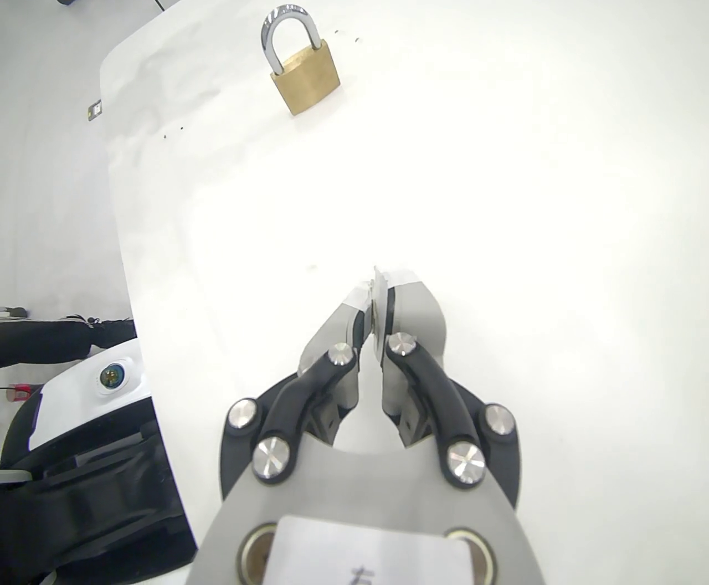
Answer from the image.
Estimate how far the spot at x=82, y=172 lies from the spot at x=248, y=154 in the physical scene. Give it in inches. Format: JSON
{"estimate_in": 78.2}

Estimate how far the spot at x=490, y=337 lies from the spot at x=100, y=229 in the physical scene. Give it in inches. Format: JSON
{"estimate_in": 72.0}

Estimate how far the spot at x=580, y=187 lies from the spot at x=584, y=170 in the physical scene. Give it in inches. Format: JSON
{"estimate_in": 0.5}

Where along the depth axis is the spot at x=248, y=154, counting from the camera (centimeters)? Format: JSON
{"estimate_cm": 20.7}

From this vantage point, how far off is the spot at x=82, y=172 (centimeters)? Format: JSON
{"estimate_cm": 138.7}

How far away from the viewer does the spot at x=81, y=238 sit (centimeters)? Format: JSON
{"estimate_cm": 128.0}

